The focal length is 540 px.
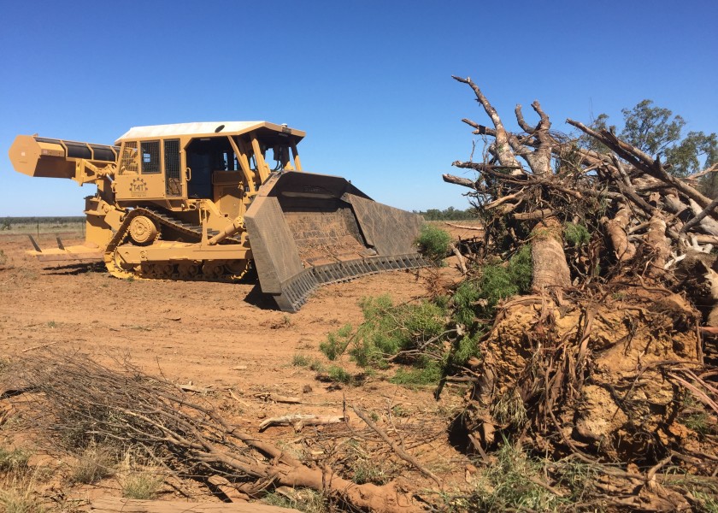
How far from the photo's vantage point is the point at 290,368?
20.7 ft

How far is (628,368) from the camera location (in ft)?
11.0

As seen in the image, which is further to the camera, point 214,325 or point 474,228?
point 214,325

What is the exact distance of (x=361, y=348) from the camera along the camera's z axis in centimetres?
643

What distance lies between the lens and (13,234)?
37.2 meters

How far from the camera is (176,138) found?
480 inches

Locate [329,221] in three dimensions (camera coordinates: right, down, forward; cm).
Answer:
(-70, -84, 1291)

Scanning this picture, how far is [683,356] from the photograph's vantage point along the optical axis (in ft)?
11.6

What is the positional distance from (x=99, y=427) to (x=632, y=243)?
17.1 feet

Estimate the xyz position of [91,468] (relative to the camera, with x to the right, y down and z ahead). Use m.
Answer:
(-1.82, 1.44, 3.69)

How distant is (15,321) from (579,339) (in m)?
8.80

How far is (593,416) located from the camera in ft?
10.5

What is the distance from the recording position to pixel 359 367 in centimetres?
625

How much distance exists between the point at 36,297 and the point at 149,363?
6.32m

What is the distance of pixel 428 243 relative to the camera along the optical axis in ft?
27.5

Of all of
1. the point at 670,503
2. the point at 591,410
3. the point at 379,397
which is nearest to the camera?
the point at 670,503

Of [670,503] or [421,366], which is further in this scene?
[421,366]

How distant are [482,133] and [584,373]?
17.7ft

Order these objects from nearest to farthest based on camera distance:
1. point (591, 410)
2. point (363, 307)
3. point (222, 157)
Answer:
1. point (591, 410)
2. point (363, 307)
3. point (222, 157)

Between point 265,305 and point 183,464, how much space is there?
593cm

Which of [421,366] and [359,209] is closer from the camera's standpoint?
[421,366]

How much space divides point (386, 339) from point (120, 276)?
9072 millimetres

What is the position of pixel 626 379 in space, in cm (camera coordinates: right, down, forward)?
(161, 74, 326)
